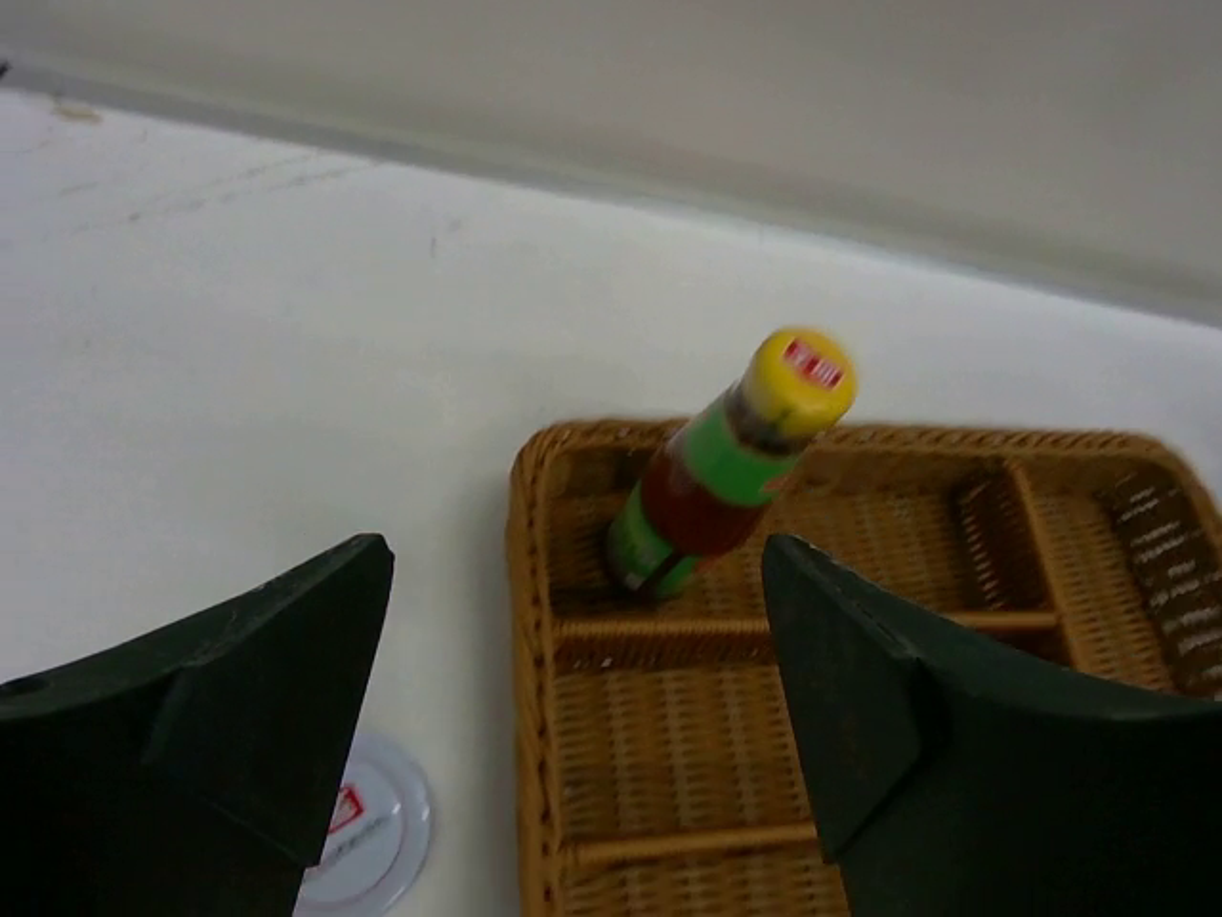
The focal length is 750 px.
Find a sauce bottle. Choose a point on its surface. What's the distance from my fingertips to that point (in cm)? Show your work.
Where the fingertips would meet: at (573, 552), depth ≈ 14.9 cm
Sauce bottle: at (711, 482), depth ≈ 26.9 cm
Forward = object depth - fingertip depth = 26.9 - 14.9 = 12.0 cm
Right of the fingertips ≈ 4.6 cm
Down from the fingertips ≈ -1.2 cm
Total distance = sqrt(forward^2 + right^2 + down^2) = sqrt(12.0^2 + 4.6^2 + (-1.2)^2) = 12.9 cm
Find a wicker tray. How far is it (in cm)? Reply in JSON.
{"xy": [694, 749], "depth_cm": 35.9}
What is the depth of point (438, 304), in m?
0.452
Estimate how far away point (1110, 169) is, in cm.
49.4
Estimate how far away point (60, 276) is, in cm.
41.5
